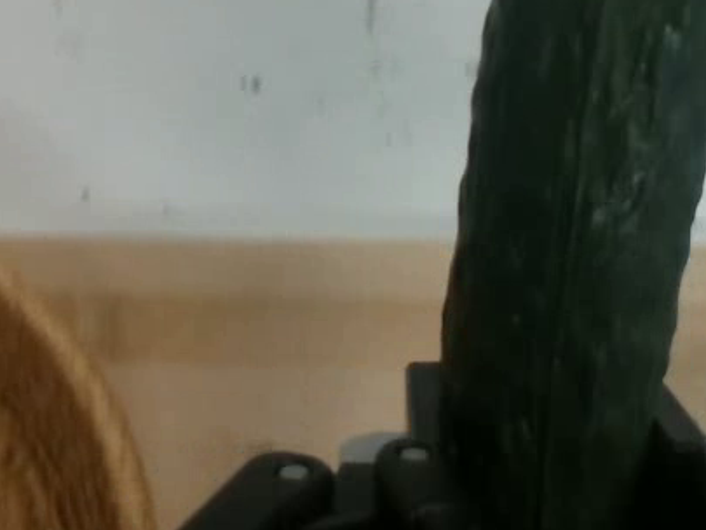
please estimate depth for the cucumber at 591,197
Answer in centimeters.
The cucumber at 591,197 appears at a camera distance of 13.1 centimeters.
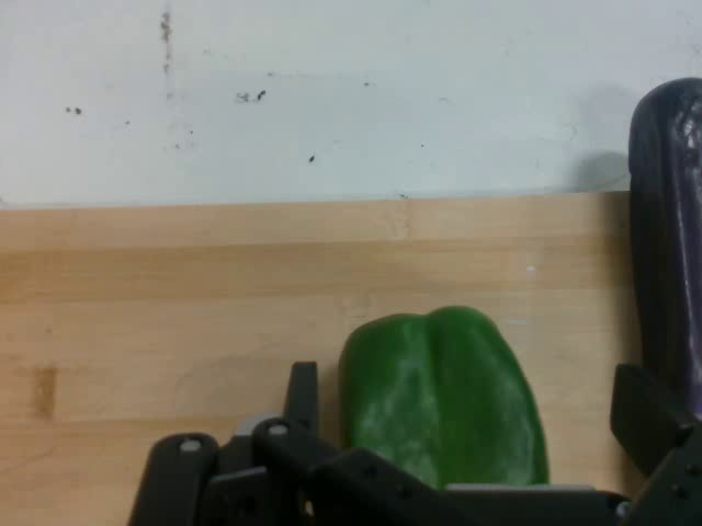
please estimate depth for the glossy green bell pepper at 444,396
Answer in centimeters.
The glossy green bell pepper at 444,396 appears at a camera distance of 20.4 centimeters.
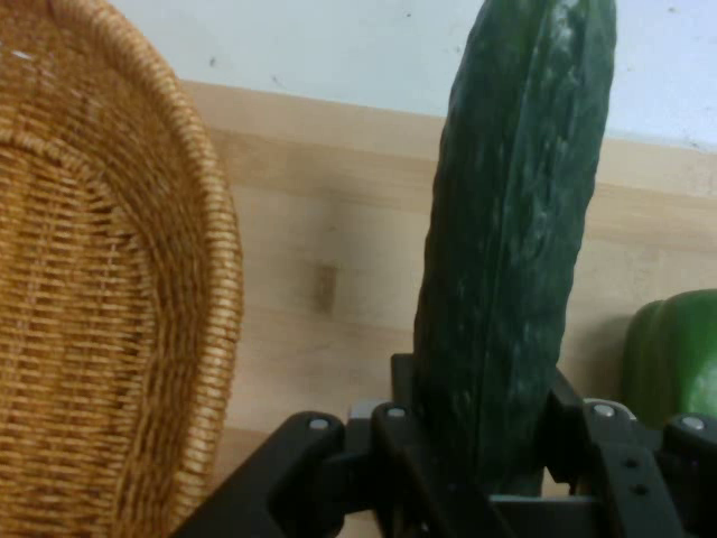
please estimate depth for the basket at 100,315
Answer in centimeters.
The basket at 100,315 appears at a camera distance of 26.4 centimeters.
